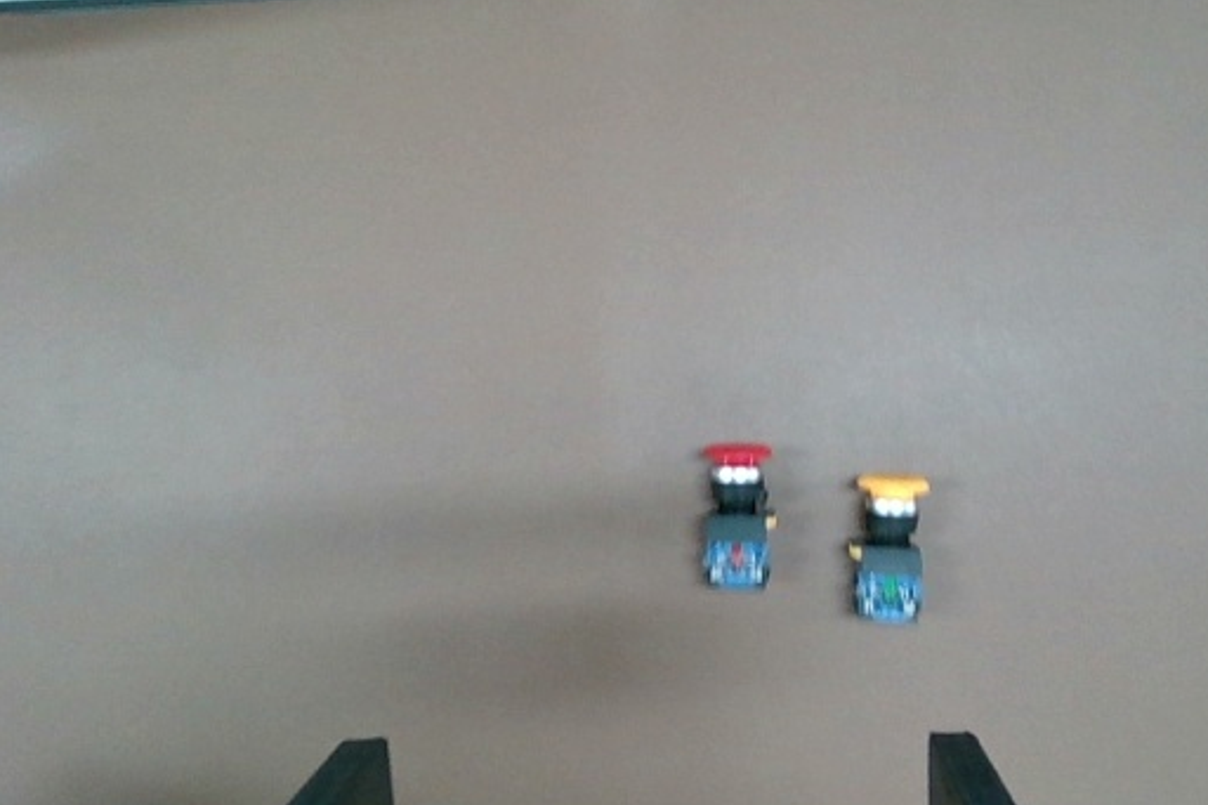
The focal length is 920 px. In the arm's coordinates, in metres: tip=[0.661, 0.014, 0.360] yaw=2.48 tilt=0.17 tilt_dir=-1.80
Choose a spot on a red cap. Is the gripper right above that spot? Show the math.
Red cap: pixel (723, 452)
Where the gripper would land: (738, 552)
Gap right in the image ≈ -0.008 m
Gap up in the image ≈ 0.054 m
Image right, in the arm's axes = (cos(yaw), sin(yaw)) = (cos(2.48), sin(2.48)) = (-0.789, 0.614)
Image up, in the arm's axes = (-sin(yaw), cos(yaw)) = (-0.614, -0.789)
Move = gap right × image right + gap up × image up = -0.008 × (-0.789, 0.614) + 0.054 × (-0.614, -0.789) = (-0.027, -0.048) m
Goal = tip + move = (0.661, 0.014) + (-0.027, -0.048) = (0.634, -0.034) m
Distance to move = √((-0.027)² + (-0.048)²) = 0.055 m
Lined up (within 0.02 m)? 0.055 ≥ 0.02, so no
